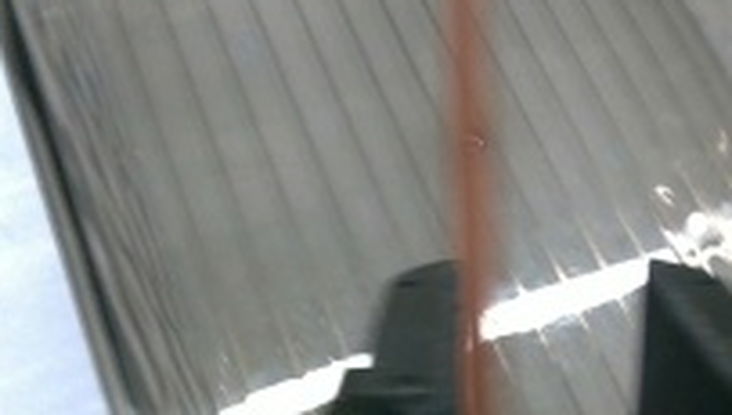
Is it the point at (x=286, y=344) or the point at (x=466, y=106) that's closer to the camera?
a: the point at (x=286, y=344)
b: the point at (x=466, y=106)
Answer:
a: the point at (x=286, y=344)
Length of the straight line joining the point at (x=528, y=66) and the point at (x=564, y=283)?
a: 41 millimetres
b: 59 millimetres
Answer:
b: 59 millimetres
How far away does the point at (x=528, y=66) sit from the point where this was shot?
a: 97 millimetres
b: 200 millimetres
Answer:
b: 200 millimetres
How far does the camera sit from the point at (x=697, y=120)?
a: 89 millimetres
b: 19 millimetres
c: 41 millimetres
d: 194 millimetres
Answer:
d: 194 millimetres
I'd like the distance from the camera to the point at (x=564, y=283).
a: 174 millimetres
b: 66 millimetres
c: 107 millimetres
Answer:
a: 174 millimetres
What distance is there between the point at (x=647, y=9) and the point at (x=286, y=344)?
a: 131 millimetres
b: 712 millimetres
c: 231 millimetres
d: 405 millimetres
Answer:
a: 131 millimetres
